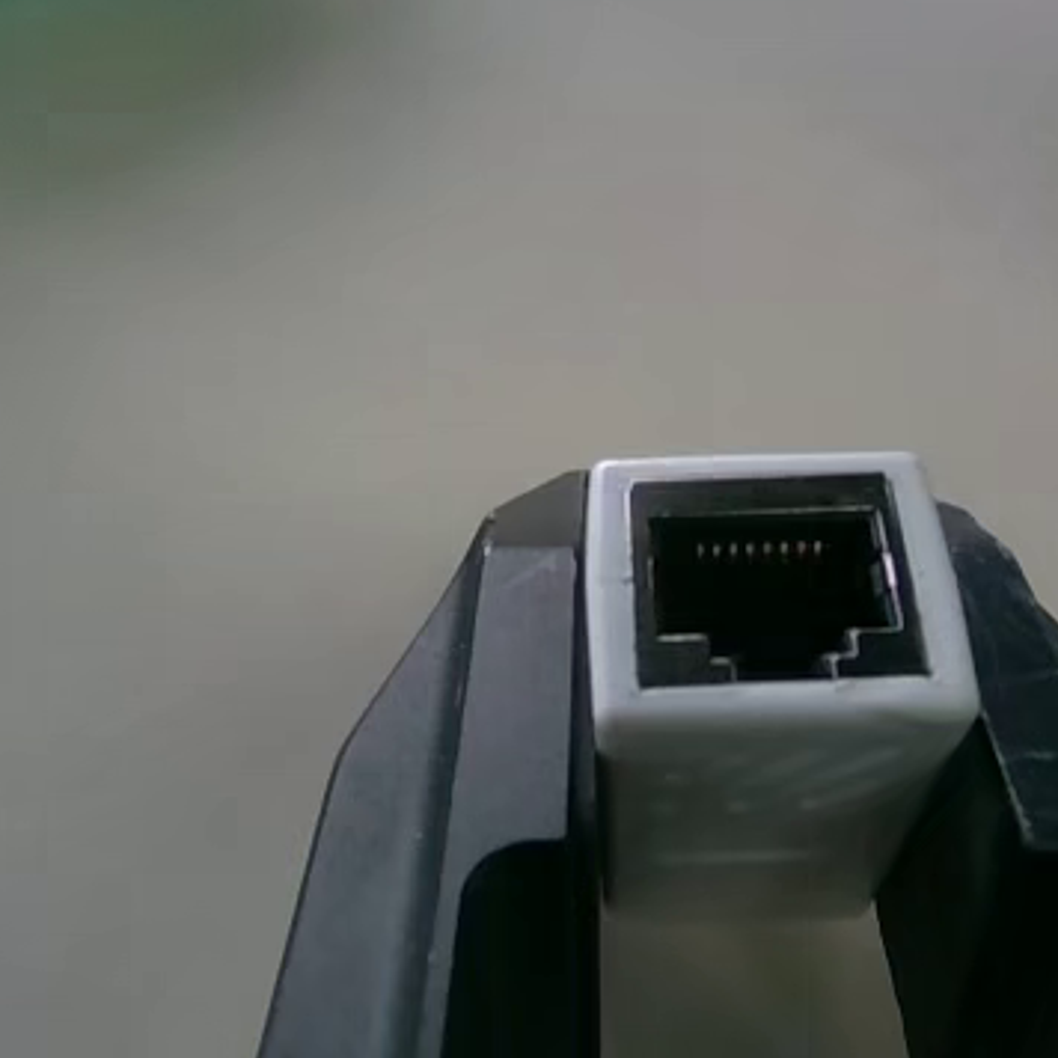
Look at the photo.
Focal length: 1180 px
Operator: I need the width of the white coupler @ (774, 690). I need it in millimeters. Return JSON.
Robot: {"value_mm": 22}
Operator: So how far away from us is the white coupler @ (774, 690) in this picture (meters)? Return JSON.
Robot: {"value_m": 0.065}
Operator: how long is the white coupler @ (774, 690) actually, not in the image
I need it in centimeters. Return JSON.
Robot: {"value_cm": 3.1}
